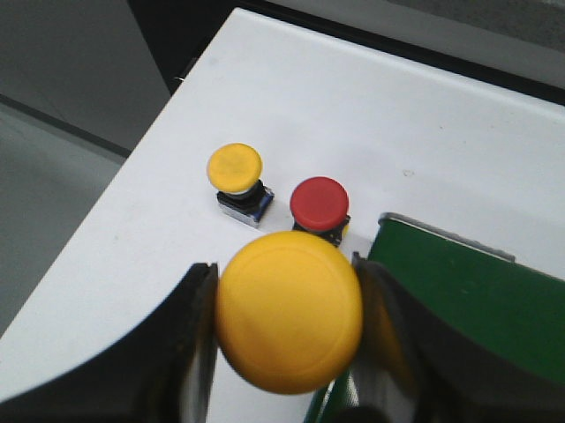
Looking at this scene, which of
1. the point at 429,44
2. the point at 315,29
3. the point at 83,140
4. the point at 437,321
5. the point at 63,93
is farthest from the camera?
the point at 83,140

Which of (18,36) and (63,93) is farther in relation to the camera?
(63,93)

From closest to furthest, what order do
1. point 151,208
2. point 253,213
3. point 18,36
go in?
point 253,213 < point 151,208 < point 18,36

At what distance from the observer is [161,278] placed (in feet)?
1.118

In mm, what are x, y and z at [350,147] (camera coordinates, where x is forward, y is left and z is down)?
(379, -59, -39)

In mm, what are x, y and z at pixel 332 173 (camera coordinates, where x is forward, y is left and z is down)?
(369, -42, -16)

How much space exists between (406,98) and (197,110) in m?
0.194

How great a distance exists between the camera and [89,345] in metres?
0.323

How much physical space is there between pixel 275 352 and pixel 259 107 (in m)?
0.324

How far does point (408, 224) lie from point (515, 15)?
191 millimetres

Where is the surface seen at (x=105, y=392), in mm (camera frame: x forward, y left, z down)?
(62, 25, 28)

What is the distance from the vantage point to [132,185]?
37.8cm

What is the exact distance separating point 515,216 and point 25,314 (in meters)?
0.387

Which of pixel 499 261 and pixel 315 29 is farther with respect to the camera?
pixel 315 29

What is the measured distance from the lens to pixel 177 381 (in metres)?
0.074

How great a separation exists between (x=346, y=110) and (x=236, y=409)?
0.260m

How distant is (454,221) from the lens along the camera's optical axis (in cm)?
34.3

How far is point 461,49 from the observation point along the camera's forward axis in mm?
389

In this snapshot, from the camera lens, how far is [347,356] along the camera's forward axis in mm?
104

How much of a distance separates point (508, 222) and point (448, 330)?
0.955 ft

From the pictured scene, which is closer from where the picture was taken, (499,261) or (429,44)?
(499,261)

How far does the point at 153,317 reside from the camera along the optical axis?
8.8 centimetres

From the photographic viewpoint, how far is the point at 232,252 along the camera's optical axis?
0.345 m
